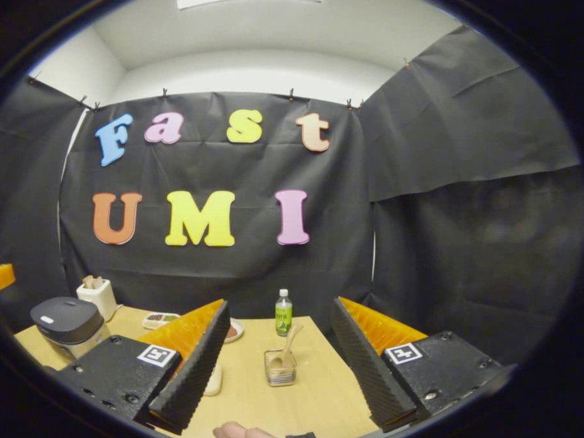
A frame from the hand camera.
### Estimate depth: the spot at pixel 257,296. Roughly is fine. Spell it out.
Forty-one inches.

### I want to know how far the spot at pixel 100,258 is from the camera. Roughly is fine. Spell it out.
Thirty inches.

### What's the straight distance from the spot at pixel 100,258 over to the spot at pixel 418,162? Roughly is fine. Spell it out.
Sixty-nine inches.

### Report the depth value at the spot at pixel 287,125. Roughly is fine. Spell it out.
Forty-eight inches.

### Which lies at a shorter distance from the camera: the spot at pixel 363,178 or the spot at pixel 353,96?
The spot at pixel 363,178.

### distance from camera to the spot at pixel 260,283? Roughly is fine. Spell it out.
Forty-two inches.

